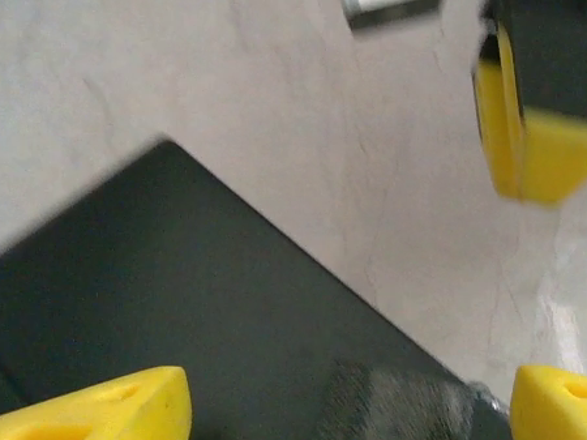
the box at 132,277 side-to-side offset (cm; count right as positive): -6
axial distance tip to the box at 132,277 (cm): 4
